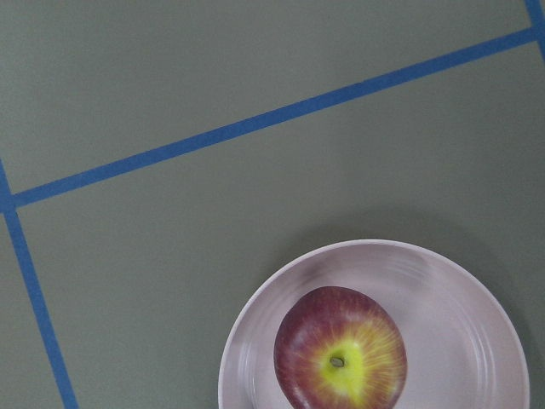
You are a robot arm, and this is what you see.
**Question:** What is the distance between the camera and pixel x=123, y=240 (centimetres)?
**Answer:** 28.6 cm

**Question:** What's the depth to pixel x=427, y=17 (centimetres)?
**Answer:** 27.9 cm

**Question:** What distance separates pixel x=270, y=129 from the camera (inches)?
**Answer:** 11.1 in

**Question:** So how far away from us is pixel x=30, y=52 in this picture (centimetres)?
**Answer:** 28.7 cm

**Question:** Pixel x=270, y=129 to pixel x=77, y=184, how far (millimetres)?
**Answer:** 146 mm

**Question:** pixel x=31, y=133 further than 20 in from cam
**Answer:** nope

